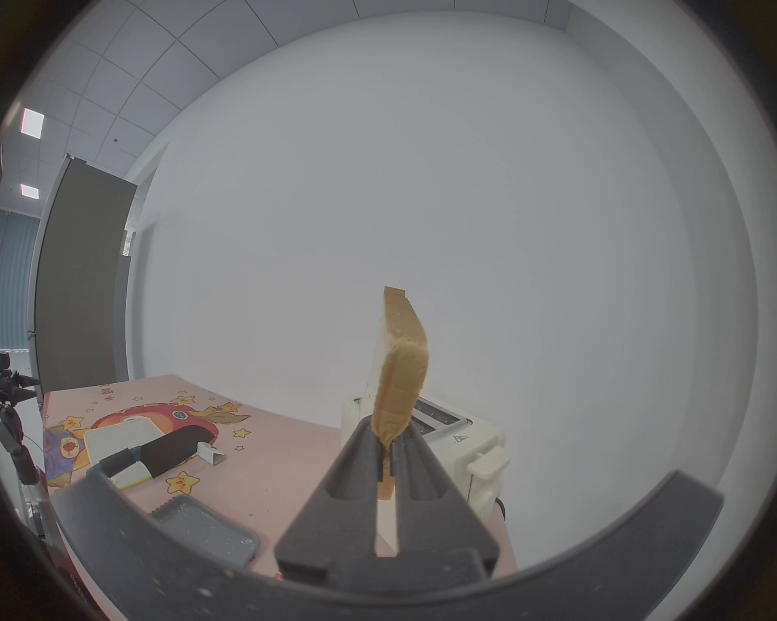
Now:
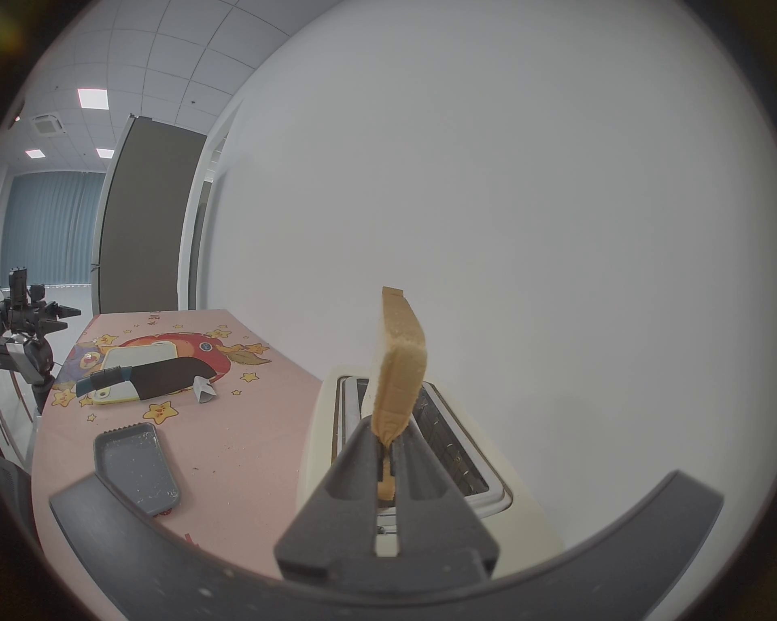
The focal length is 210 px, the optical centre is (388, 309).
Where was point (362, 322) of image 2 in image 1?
[336, 363]
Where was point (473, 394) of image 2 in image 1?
[430, 393]
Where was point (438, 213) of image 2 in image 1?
[383, 277]
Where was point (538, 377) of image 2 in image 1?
[467, 371]
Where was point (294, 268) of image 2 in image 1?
[258, 326]
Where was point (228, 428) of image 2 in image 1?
[255, 476]
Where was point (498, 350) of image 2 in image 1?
[438, 361]
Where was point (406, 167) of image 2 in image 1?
[353, 241]
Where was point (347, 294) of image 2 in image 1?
[318, 344]
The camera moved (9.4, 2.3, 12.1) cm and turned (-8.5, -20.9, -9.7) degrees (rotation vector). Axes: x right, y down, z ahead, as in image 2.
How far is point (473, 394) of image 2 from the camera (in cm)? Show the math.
In image 1: (430, 393)
Lens distortion: too large to triangulate
Depth ≈ 28.2 cm
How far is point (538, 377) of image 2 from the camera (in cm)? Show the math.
In image 1: (467, 371)
Lens distortion: too large to triangulate
Depth ≈ 23.4 cm
